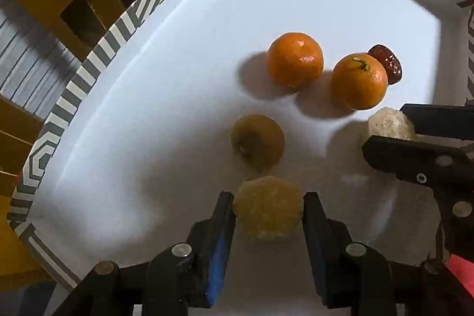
<question>A bar sliding in from the left side of the image would reach which one last, the pale fruit near (388, 124) or the small brownish-yellow fruit near (257, 141)?</question>
<answer>the pale fruit</answer>
<question>If you slide a sheet of paper down over the printed photo from its top edge, which of the yellowish rough-skinned fruit near (267, 213) or the red date gets hidden first?</question>
<answer>the red date</answer>
<question>If the camera rolled a half turn around its lens axis, which side of the image would the pale fruit near (388, 124) be on, right or left?</question>
<answer>left</answer>
<question>If you removed whichever of the yellowish rough-skinned fruit near (267, 213) or the red date is further right in the image, which would remain?</question>
<answer>the yellowish rough-skinned fruit</answer>
<question>Imagine a barrier running down the right edge of the frame. Which would be nearer to it sideways, the yellowish rough-skinned fruit near (267, 213) or the red date?</question>
<answer>the red date</answer>
